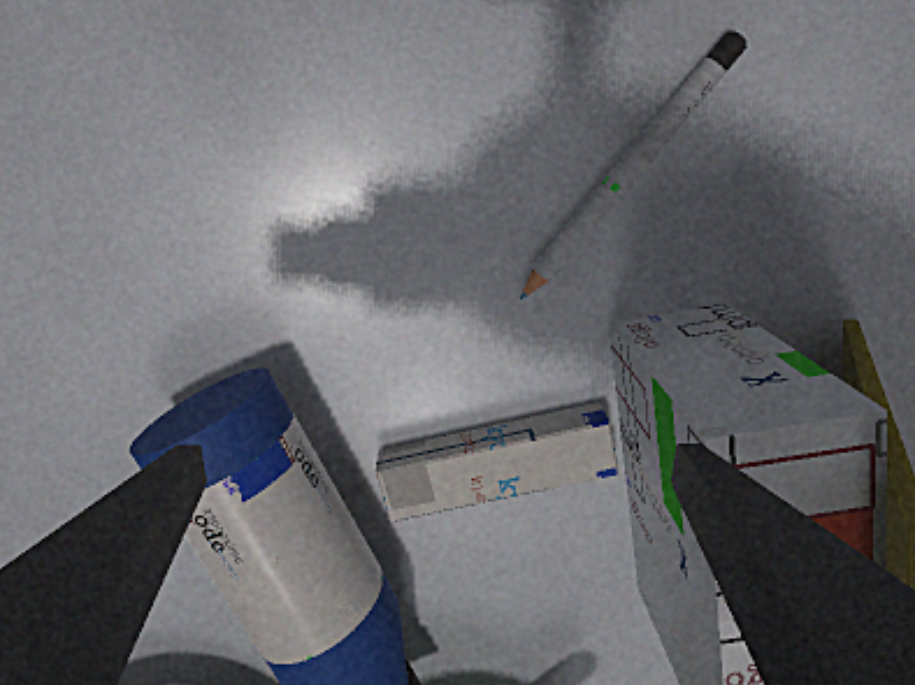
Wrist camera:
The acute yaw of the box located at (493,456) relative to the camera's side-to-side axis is 13 deg.
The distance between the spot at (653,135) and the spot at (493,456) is 11 cm.
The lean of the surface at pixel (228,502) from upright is 79 deg.
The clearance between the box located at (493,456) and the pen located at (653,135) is 4 cm.
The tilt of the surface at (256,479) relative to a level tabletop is 35 deg.
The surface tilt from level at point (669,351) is 90 deg.
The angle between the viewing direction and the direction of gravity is 19 deg.
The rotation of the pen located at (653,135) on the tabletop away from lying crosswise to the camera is 52 deg.
